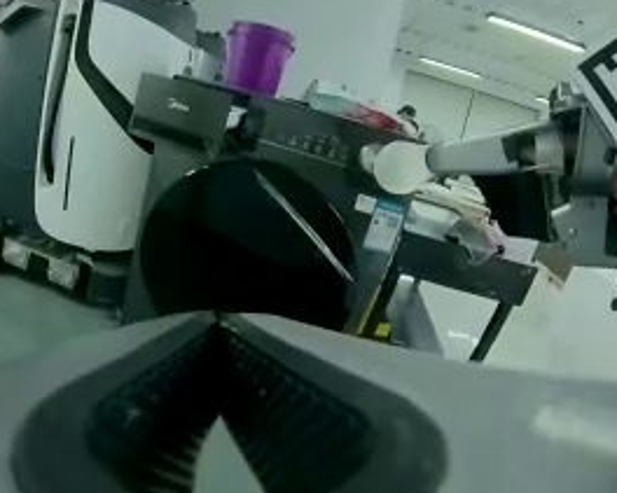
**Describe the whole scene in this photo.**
A dark front-loading washing machine with a round door stands in a bright indoor space, with a container and other items on top of it. Part of a robot arm reaches in from the right, near a table holding assorted things. A large white and black machine stands on the left, and the camera's own gripper fills the bottom of the view.

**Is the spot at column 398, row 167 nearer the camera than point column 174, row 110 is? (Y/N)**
Y

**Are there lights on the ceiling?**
Yes, there are long, bright lights on the ceiling.

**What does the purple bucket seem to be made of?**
It seems to be made of plastic.

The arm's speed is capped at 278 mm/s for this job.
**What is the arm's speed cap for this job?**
278 mm/s

